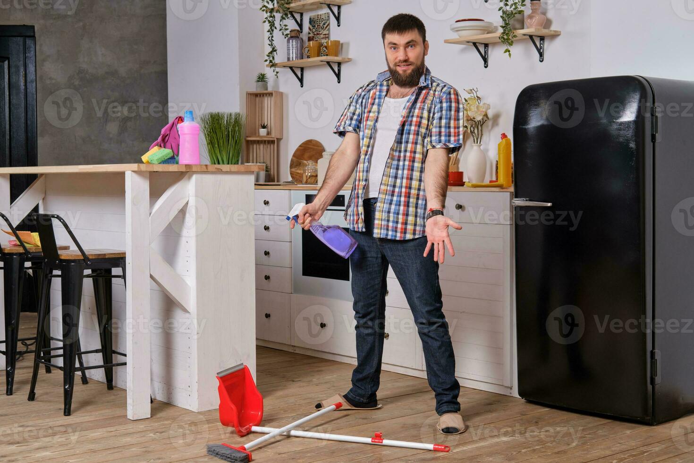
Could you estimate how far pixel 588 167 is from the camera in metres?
3.15

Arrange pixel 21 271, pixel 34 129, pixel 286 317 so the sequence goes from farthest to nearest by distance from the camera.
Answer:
pixel 34 129 > pixel 286 317 > pixel 21 271

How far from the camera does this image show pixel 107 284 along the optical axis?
3.65 m

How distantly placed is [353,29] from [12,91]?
2.97m

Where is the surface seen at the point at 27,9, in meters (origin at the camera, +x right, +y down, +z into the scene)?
(-2.59, -1.80, 6.26)

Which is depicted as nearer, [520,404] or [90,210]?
[520,404]

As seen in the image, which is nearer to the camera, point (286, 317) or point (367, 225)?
point (367, 225)

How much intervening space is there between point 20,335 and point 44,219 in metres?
1.98

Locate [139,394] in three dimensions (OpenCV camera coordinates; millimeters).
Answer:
(-857, 675, 3191)

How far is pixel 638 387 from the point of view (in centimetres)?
305

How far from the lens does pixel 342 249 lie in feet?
10.2

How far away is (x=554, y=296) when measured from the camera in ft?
10.8

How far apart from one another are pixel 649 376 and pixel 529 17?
1.82m

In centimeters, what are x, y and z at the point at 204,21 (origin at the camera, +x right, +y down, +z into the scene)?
(-105, -154, 565)

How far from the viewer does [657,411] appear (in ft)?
10.0

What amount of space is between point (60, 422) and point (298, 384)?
114cm

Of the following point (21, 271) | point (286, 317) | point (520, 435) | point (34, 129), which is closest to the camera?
point (520, 435)

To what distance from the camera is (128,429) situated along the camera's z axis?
307 cm

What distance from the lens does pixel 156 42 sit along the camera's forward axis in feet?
22.0

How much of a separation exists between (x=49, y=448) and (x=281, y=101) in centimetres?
319

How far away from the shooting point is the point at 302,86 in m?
5.34

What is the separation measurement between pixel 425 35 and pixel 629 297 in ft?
4.29
